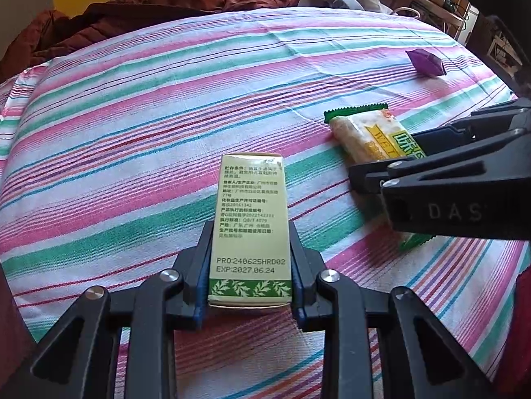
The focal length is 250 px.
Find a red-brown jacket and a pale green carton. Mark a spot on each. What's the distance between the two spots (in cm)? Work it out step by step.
Red-brown jacket: pixel (157, 3), depth: about 36.6 cm
Pale green carton: pixel (252, 203), depth: about 10.5 cm
Gap across the image: about 34.8 cm
Depth gap = 36.6 - 10.5 = 26.1 cm
Total distance = sqrt(gap across the image^2 + depth gap^2) = sqrt(34.8^2 + 26.1^2) = 43.5 cm
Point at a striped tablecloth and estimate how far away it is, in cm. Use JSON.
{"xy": [141, 122], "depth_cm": 17.8}
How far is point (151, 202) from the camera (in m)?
0.14
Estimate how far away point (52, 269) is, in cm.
10.1
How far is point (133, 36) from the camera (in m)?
0.28
